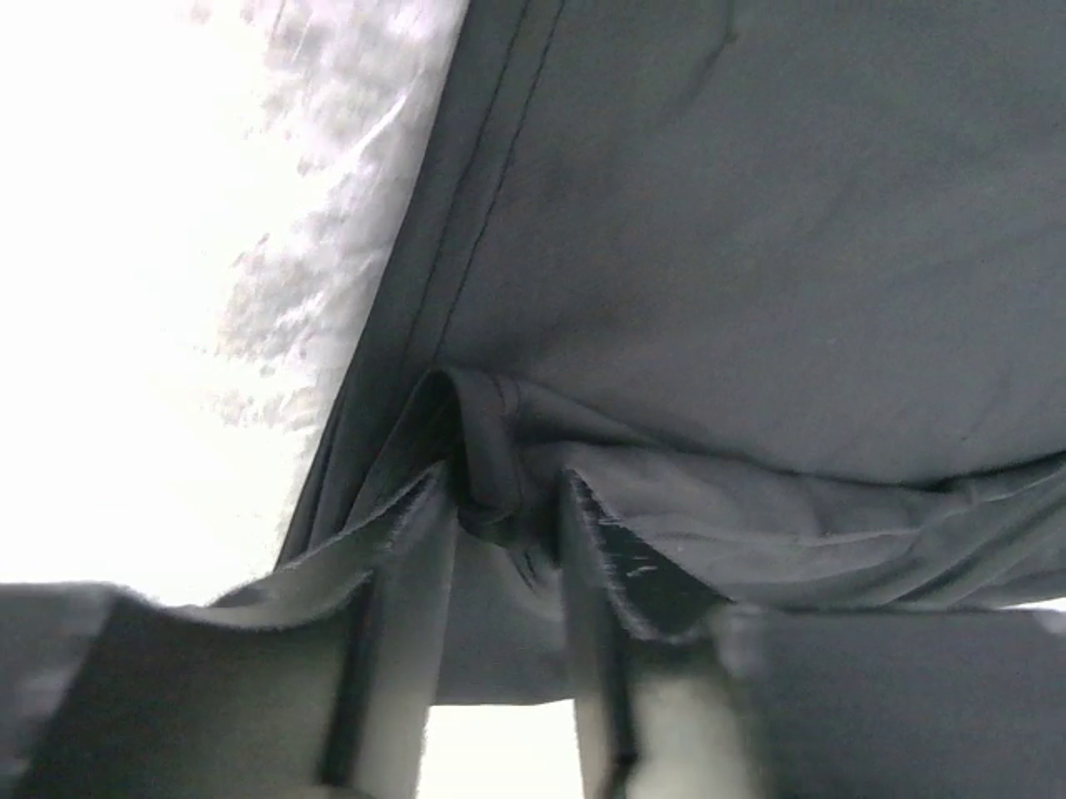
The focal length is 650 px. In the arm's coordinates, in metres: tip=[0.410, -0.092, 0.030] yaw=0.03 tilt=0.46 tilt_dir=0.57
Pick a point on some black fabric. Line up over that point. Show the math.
Black fabric: pixel (750, 240)
Going straight down, the gripper lands at: (493, 459)
Error right in the image ≈ 0.073 m
Error up in the image ≈ 0.039 m
Image right, in the arm's axes = (cos(yaw), sin(yaw)) = (cos(0.03), sin(0.03)) = (1.000, 0.030)
Image up, in the arm's axes = (-sin(yaw), cos(yaw)) = (-0.030, 1.000)
Move = error right × image right + error up × image up = 0.073 × (1.000, 0.030) + 0.039 × (-0.030, 1.000) = (0.072, 0.041) m
New position = tip + move = (0.410, -0.092) + (0.072, 0.041) = (0.482, -0.051) m
Distance to move = √(0.072² + 0.041²) = 0.083 m
Lined up before moving (within 0.02 m)? 0.083 ≥ 0.02, so no
